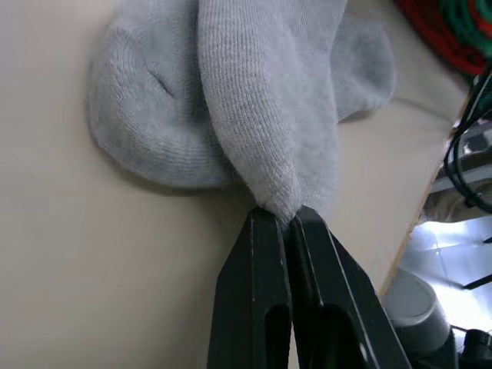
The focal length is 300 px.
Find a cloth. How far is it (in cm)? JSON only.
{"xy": [267, 65], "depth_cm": 9.2}
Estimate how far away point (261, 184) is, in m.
0.080
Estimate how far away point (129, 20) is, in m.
0.088
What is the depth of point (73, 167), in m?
0.081
